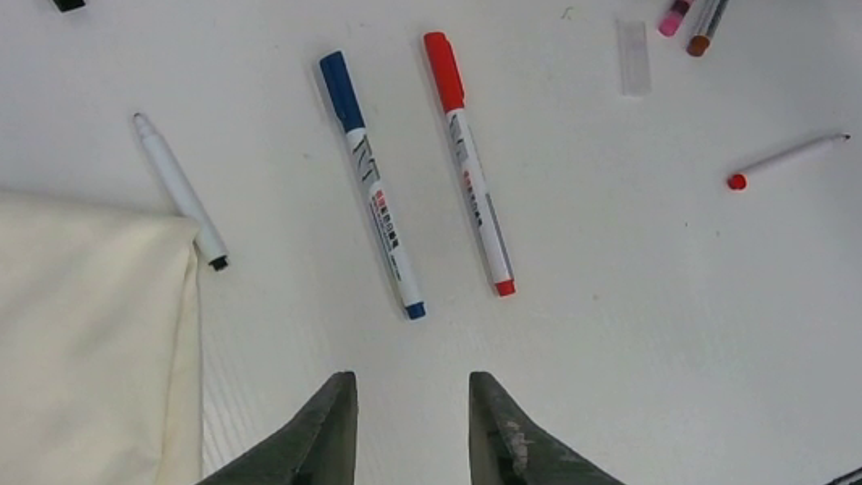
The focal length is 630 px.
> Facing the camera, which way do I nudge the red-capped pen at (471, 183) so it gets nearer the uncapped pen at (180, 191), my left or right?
Right.
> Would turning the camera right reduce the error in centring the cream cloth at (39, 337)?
No.
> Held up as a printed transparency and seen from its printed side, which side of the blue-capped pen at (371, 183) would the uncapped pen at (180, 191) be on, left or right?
Left.
